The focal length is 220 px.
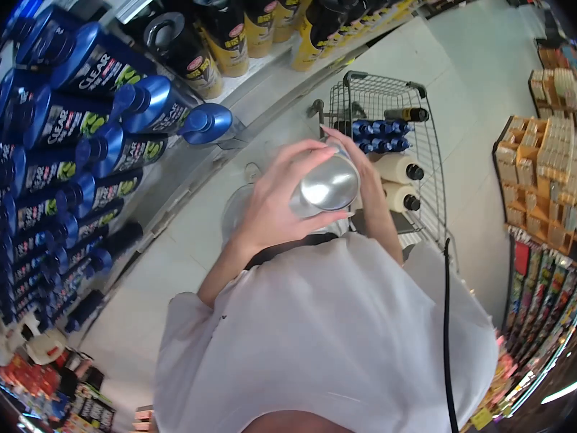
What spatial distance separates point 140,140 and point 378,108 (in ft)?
3.266

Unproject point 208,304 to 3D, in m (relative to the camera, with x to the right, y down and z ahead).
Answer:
(-0.136, 0.150, 0.341)

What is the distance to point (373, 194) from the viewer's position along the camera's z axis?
1.447 feet

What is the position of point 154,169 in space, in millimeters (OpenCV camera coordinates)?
(-325, -114, 458)

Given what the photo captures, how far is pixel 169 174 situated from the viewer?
19.67 inches

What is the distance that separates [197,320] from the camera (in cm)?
30.1

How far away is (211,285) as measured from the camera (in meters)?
0.345

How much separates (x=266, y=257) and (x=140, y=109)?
30.4 cm

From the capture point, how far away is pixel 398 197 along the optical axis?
750 mm

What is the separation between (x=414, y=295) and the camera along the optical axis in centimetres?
22.3

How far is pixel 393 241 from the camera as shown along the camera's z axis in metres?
0.421

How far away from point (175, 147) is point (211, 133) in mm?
170

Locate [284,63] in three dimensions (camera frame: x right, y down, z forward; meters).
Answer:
(-0.007, -0.383, 0.461)

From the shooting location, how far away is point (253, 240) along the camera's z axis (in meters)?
0.277

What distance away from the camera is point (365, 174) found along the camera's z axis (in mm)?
445

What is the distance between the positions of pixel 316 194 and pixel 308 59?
0.358 meters
